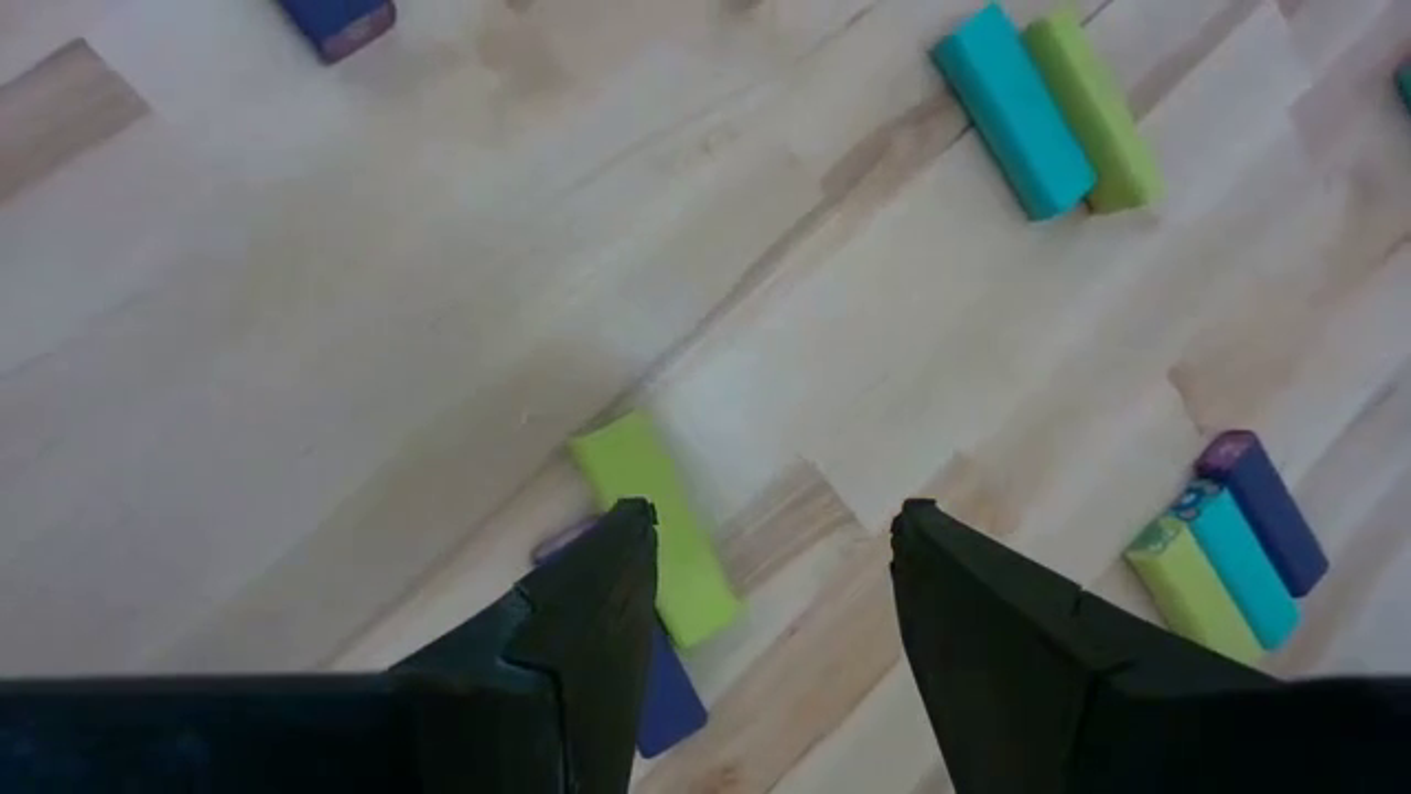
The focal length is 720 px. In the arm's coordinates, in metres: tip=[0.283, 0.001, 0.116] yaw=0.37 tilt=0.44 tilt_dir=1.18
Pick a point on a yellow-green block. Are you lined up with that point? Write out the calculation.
Yellow-green block: pixel (620, 453)
Going straight down, the gripper lands at: (629, 456)
Offset right in the image ≈ -0.003 m
Offset up in the image ≈ 0.001 m
Image right, in the arm's axes = (cos(yaw), sin(yaw)) = (cos(0.37), sin(0.37)) = (0.932, 0.362)
Image up, in the arm's axes = (-sin(yaw), cos(yaw)) = (-0.362, 0.932)
Move = offset right × image right + offset up × image up = -0.003 × (0.932, 0.362) + 0.001 × (-0.362, 0.932) = (-0.003, 0.000) m
New position = tip + move = (0.283, 0.001) + (-0.003, 0.000) = (0.280, 0.001) m
Distance to move = √((-0.003)² + 0.000²) = 0.003 m
Lined up (within 0.02 m)? 0.003 < 0.02, so yes
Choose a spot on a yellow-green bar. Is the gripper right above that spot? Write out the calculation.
Yellow-green bar: pixel (1169, 561)
Going straight down, the gripper lands at: (629, 456)
Offset right in the image ≈ 0.219 m
Offset up in the image ≈ -0.050 m
Image right, in the arm's axes = (cos(yaw), sin(yaw)) = (cos(0.37), sin(0.37)) = (0.932, 0.362)
Image up, in the arm's axes = (-sin(yaw), cos(yaw)) = (-0.362, 0.932)
Move = offset right × image right + offset up × image up = 0.219 × (0.932, 0.362) + (-0.050) × (-0.362, 0.932) = (0.222, 0.033) m
New position = tip + move = (0.283, 0.001) + (0.222, 0.033) = (0.505, 0.034) m
Distance to move = √(0.222² + 0.033²) = 0.224 m
Lined up (within 0.02 m)? 0.224 ≥ 0.02, so no
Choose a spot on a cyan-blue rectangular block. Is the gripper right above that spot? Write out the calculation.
Cyan-blue rectangular block: pixel (982, 58)
Going straight down, the gripper lands at: (629, 456)
Offset right in the image ≈ 0.123 m
Offset up in the image ≈ 0.134 m
Image right, in the arm's axes = (cos(yaw), sin(yaw)) = (cos(0.37), sin(0.37)) = (0.932, 0.362)
Image up, in the arm's axes = (-sin(yaw), cos(yaw)) = (-0.362, 0.932)
Move = offset right × image right + offset up × image up = 0.123 × (0.932, 0.362) + 0.134 × (-0.362, 0.932) = (0.066, 0.169) m
New position = tip + move = (0.283, 0.001) + (0.066, 0.169) = (0.349, 0.170) m
Distance to move = √(0.066² + 0.169²) = 0.181 m
Lined up (within 0.02 m)? 0.181 ≥ 0.02, so no
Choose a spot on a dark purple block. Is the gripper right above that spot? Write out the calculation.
Dark purple block: pixel (1237, 464)
Going straight down, the gripper lands at: (629, 456)
Offset right in the image ≈ 0.250 m
Offset up in the image ≈ -0.012 m
Image right, in the arm's axes = (cos(yaw), sin(yaw)) = (cos(0.37), sin(0.37)) = (0.932, 0.362)
Image up, in the arm's axes = (-sin(yaw), cos(yaw)) = (-0.362, 0.932)
Move = offset right × image right + offset up × image up = 0.250 × (0.932, 0.362) + (-0.012) × (-0.362, 0.932) = (0.237, 0.079) m
New position = tip + move = (0.283, 0.001) + (0.237, 0.079) = (0.520, 0.080) m
Distance to move = √(0.237² + 0.079²) = 0.250 m
Lined up (within 0.02 m)? 0.250 ≥ 0.02, so no
